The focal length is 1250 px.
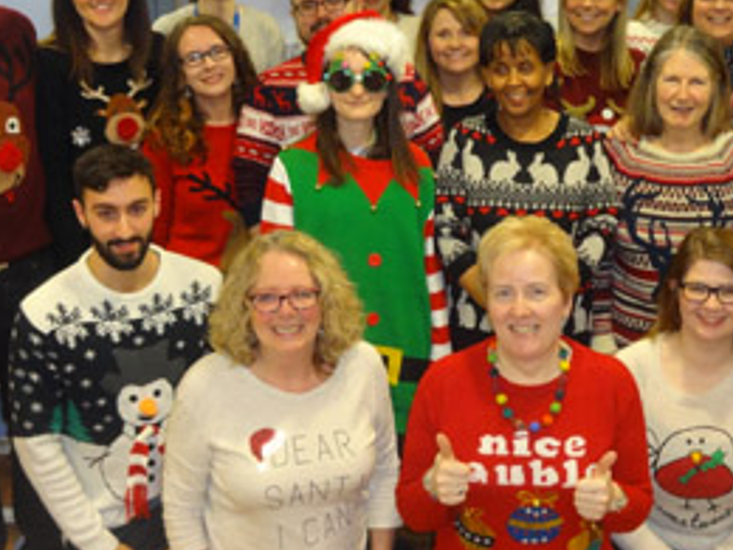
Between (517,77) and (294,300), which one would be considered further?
(517,77)

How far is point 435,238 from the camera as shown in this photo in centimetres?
297

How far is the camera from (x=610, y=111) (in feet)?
11.0

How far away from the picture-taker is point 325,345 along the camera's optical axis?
2.48 m

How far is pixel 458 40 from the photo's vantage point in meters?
3.16

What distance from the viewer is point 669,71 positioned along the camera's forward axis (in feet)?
9.25

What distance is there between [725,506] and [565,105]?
1232mm

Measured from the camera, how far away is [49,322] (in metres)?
2.69

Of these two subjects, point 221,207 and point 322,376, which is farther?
point 221,207

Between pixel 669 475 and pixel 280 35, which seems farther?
pixel 280 35

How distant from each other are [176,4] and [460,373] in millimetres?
3742

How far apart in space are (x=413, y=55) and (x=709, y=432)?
1.33m

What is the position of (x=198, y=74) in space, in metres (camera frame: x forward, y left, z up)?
(3.16, 0.42, 0.51)

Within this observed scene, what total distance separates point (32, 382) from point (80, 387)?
0.10 meters

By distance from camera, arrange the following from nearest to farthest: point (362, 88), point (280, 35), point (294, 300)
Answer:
point (294, 300), point (362, 88), point (280, 35)

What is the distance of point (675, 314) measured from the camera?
265 centimetres

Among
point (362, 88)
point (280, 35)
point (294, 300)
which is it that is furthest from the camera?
point (280, 35)

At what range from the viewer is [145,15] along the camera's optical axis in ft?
10.6

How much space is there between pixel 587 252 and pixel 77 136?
1315mm

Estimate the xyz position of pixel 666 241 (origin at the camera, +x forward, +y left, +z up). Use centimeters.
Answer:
(283, -69, 8)

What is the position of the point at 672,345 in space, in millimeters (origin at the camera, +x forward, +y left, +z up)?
(2657, -662, -152)

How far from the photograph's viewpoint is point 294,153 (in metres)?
2.95

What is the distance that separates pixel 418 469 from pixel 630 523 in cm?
43
